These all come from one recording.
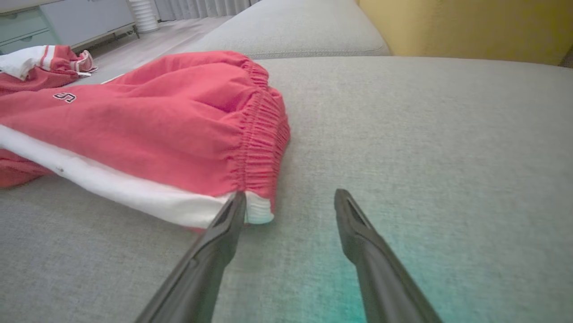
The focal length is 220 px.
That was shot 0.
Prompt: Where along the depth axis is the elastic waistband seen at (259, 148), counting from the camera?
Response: Estimated at 12.5 cm.

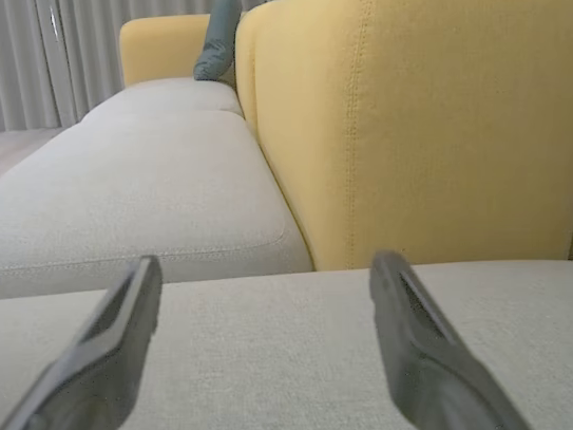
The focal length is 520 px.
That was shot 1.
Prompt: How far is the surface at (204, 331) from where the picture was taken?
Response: It's 38.2 cm away.

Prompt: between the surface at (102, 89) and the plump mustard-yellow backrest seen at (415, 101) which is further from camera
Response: I'd go with the surface at (102, 89).

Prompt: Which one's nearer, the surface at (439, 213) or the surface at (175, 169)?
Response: Closer: the surface at (439, 213)

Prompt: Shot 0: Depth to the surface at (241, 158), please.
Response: It's 12.2 cm away.

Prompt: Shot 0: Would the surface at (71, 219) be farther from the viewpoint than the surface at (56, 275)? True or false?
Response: True

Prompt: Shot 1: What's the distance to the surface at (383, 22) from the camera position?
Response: Depth: 55.0 cm.

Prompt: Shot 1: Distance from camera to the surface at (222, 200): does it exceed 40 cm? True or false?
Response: True

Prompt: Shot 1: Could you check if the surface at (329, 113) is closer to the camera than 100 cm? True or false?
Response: True

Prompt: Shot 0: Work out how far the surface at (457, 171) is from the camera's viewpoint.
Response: The camera is 14.7 cm from the surface at (457, 171).

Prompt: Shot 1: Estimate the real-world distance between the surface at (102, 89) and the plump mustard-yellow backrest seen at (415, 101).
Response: Looks like 347.5 cm.

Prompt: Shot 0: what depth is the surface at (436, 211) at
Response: It's about 12.8 cm away.

